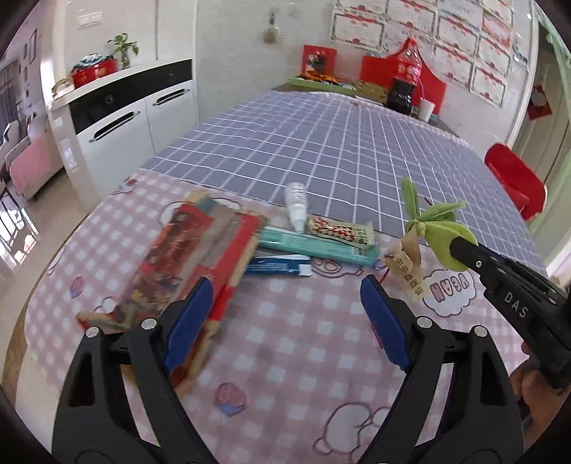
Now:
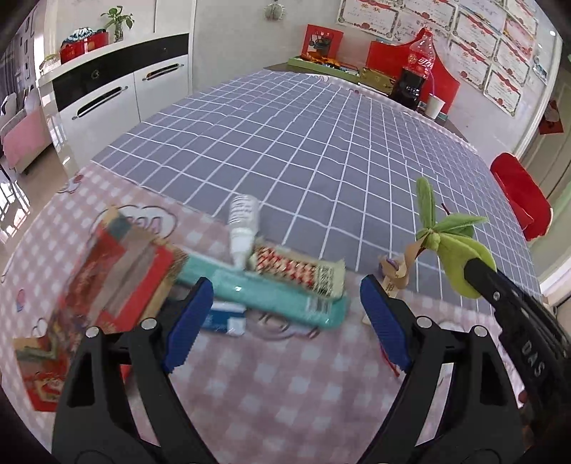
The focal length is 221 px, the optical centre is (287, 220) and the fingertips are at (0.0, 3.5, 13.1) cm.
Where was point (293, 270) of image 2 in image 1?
[338, 230]
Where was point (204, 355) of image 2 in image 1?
[283, 294]
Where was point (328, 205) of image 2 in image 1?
[351, 191]
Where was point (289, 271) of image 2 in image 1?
[335, 230]
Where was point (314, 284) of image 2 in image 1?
[354, 238]
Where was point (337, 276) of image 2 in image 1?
[368, 232]
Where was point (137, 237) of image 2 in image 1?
[223, 210]
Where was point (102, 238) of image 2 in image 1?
[192, 212]
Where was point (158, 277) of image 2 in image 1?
[247, 236]
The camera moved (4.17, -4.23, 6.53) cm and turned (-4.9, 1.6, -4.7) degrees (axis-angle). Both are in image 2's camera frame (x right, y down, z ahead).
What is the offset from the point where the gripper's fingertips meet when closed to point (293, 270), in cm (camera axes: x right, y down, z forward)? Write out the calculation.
Match in image 1: (338, 230)
Lens distortion: small
Without the rotation = (338, 230) rotated by (4.9, -1.6, 4.7) degrees = (331, 215)
Disparity in y = 215 − 270 = -55 px
Pixels from centre = 215 − 220 = -5 px
Depth = (focal length × move down − pixels from centre × move ahead) ÷ disparity = (221 × (-4.23) − (-5) × 6.53) ÷ (-55) = (-934.83 − (-32.65)) ÷ (-55) = -902.18 ÷ (-55) = 16.4 cm
Right of the camera = (x − centre x) × depth ÷ focal length = (293 − 287) × 16.4 ÷ 221 = 0.4 cm
Down from the camera = (y − centre y) × depth ÷ focal length = (270 − 220) × 16.4 ÷ 221 = 3.7 cm
From the fingertips = (right, down, depth) − fingertips = (0.4, 3.7, 16.4) − (0.0, 3.5, 13.1) = (0.4, 0.2, 3.3) cm
Between the fingers? no
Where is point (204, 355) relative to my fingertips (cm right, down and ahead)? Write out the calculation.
Match in image 1: (283, 294)
Lens distortion: too large to triangulate
Depth ≈ 11.7 cm
Right of the camera ≈ -5.4 cm
Down from the camera ≈ 8.8 cm
From the fingertips = (right, down, depth) − fingertips = (-5.4, 8.8, 11.7) − (0.0, 3.5, 13.1) = (-5.4, 5.3, -1.4) cm
Between the fingers? no
